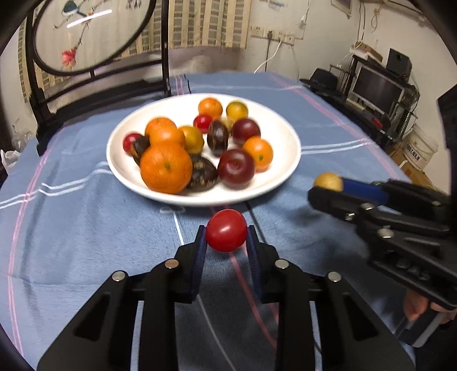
* **the red tomato at (x=227, y=227) est. width:** 27 mm
* **closest to lens, the smaller orange at (x=257, y=147) or the biggest orange at (x=165, y=164):** the biggest orange
